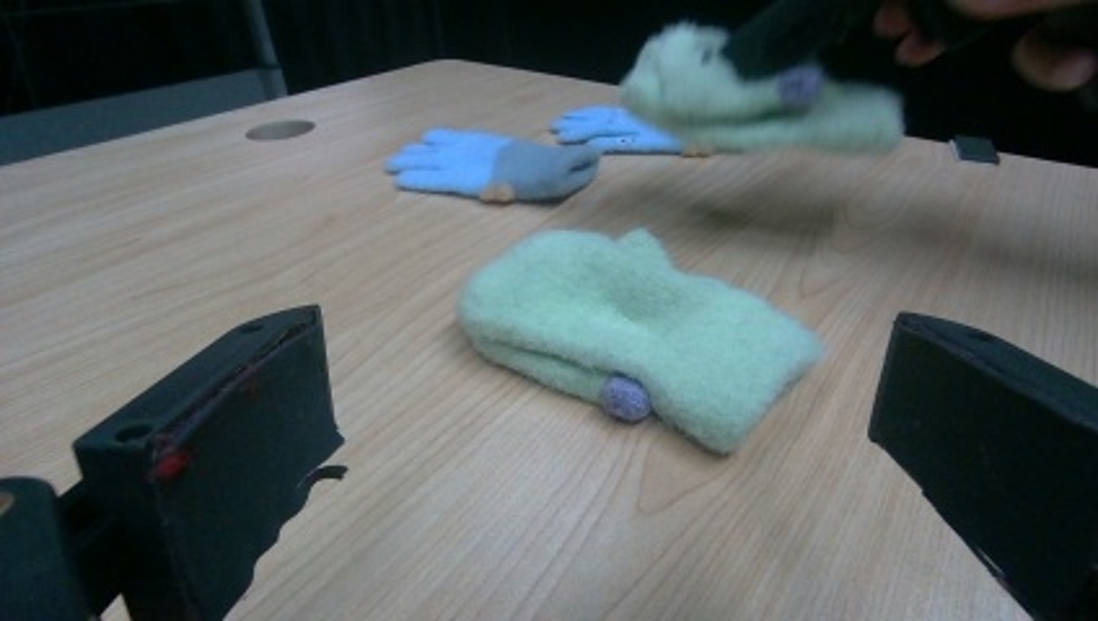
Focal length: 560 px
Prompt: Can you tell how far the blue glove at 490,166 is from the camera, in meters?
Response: 0.325

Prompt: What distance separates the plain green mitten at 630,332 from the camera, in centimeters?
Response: 18.1

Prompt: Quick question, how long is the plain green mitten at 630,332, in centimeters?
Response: 10.6

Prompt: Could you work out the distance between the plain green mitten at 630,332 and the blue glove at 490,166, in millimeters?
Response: 180

